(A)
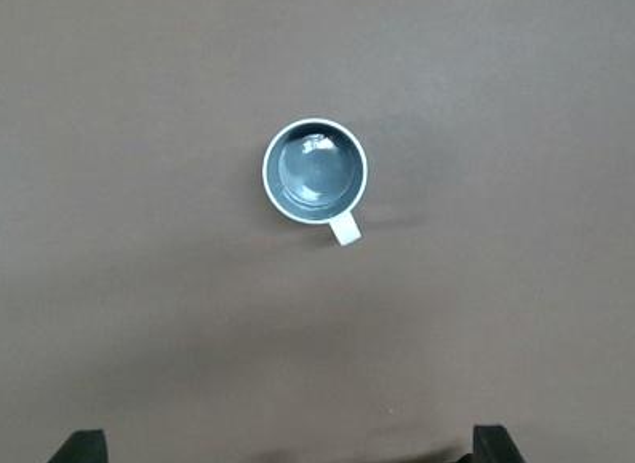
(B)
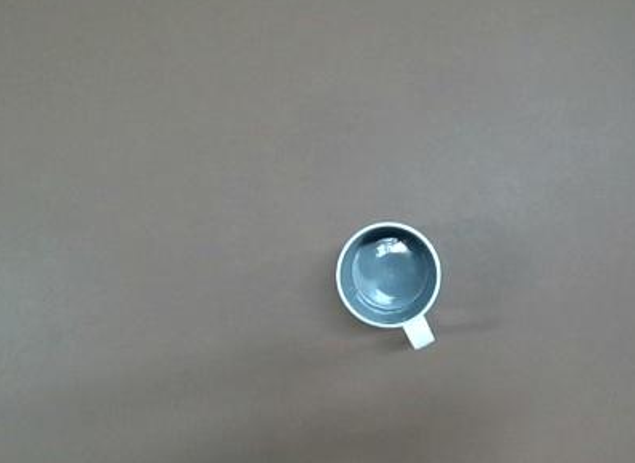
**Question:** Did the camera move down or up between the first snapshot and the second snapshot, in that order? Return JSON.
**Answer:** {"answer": "up"}

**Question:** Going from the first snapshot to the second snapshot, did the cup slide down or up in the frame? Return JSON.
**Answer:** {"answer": "down"}

